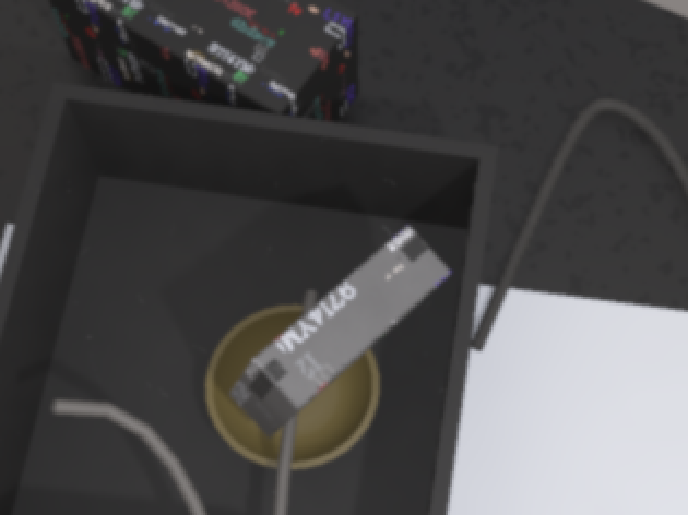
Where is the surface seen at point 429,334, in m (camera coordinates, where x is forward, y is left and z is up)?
(0.590, -0.041, -0.037)

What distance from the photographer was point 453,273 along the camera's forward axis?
0.603m

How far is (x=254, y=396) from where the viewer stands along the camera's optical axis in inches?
20.11

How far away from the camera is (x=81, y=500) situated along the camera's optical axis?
0.560 metres

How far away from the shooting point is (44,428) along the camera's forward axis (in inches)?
22.61

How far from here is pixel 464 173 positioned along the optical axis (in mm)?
562

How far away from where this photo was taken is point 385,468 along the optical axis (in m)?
0.564

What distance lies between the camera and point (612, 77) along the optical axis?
652mm

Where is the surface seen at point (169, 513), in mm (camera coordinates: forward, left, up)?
(557, 79, -117)

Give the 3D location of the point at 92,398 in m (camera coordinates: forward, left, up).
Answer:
(0.580, 0.117, -0.066)

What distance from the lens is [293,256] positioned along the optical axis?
0.608 metres

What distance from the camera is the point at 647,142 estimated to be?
0.636 metres
